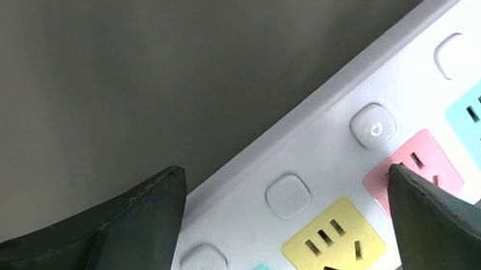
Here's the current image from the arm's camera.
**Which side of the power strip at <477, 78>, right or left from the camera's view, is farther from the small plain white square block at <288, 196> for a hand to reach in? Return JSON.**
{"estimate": "right"}

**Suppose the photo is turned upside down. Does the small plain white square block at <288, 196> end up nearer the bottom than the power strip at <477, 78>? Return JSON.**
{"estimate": "no"}

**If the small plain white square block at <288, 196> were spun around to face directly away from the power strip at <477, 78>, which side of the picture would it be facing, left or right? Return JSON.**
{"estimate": "left"}

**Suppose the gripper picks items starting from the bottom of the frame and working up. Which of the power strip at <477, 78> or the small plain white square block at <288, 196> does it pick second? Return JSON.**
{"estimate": "the power strip"}

